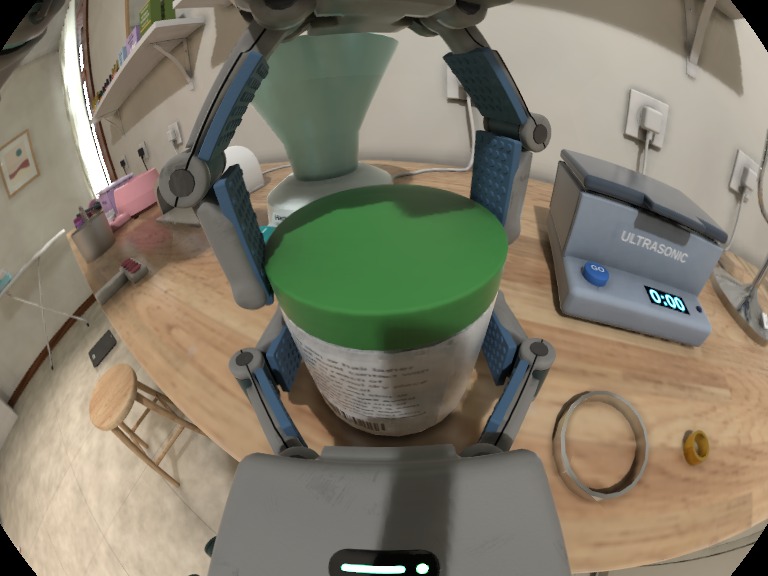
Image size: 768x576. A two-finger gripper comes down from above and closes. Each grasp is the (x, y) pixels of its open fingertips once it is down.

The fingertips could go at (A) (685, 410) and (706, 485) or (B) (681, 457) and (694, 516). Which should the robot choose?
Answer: A

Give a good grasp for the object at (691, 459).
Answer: [[684, 421], [700, 478]]

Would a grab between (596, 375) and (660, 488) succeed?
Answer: No

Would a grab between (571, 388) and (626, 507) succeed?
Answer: Yes

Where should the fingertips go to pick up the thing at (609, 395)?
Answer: [[571, 385], [627, 509]]

